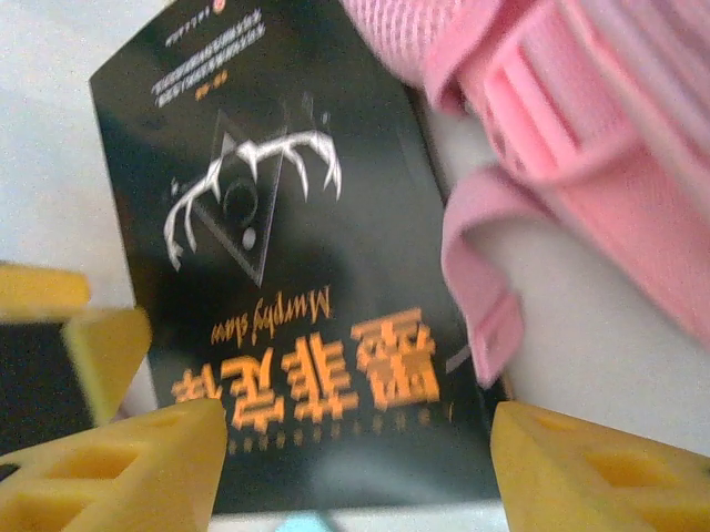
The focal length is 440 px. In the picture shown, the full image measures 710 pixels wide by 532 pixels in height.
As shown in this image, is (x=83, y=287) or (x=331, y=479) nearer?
(x=331, y=479)

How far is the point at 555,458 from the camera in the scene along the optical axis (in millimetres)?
68

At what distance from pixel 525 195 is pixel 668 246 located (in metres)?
0.032

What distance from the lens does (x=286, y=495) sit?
0.159 metres

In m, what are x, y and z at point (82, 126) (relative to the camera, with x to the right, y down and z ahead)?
(-0.151, -0.078, 0.241)

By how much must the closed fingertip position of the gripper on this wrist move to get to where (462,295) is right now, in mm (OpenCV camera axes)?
(27, -26, 20)

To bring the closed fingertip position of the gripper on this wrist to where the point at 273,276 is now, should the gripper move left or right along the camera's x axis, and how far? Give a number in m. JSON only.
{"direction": "left", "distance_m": 0.030}

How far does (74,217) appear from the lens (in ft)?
0.801

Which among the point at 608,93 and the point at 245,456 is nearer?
the point at 608,93

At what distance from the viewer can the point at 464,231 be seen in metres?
0.140

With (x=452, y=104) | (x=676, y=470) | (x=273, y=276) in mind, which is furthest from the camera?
(x=273, y=276)

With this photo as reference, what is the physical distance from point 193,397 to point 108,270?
0.097 meters

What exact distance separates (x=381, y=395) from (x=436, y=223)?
0.057 m

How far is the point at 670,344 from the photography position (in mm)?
115

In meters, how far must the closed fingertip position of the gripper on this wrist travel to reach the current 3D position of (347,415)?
0.054

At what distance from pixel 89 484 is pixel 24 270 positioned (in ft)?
0.574

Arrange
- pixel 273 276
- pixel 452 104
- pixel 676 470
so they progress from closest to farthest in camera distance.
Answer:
pixel 676 470, pixel 452 104, pixel 273 276

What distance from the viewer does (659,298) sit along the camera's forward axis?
0.093 m

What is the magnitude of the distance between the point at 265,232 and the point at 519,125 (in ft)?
0.315

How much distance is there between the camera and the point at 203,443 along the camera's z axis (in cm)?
8.3

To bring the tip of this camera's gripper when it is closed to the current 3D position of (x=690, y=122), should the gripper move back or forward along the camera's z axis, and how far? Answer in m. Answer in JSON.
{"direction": "back", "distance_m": 0.029}

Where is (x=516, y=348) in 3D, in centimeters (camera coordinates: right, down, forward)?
(5.0, 2.5, 13.3)

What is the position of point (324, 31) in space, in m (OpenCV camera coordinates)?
(-0.010, -0.080, 0.148)

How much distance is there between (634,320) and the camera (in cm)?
11.9

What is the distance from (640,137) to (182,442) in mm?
95

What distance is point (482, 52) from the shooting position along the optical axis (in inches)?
3.94
